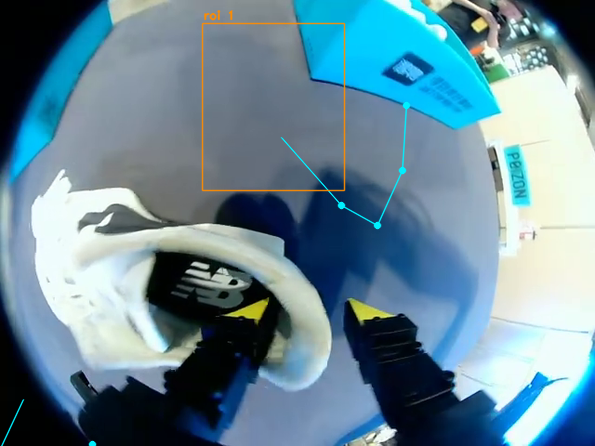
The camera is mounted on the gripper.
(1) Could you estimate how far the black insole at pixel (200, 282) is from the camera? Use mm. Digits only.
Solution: 111
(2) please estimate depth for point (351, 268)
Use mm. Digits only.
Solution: 207
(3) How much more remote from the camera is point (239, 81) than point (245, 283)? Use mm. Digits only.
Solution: 41
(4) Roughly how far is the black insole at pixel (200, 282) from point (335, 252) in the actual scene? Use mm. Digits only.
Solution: 132
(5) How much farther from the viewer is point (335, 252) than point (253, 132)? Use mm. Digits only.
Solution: 31
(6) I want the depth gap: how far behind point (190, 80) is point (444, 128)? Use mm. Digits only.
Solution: 160
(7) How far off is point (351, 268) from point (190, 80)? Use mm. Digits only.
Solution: 282
